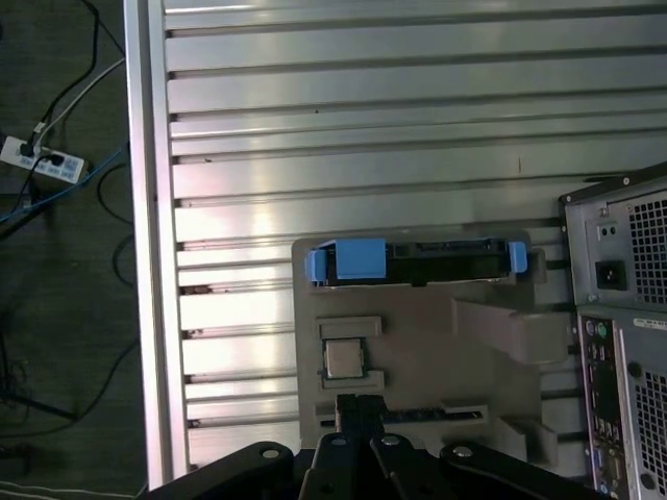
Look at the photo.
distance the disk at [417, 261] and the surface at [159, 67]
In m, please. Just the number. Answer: 0.314
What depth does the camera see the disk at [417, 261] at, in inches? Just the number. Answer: 8.8
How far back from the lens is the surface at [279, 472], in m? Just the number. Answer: 0.103
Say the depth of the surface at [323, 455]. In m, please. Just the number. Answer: 0.104
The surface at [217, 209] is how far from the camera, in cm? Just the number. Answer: 37.8
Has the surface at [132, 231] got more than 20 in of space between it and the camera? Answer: Yes.
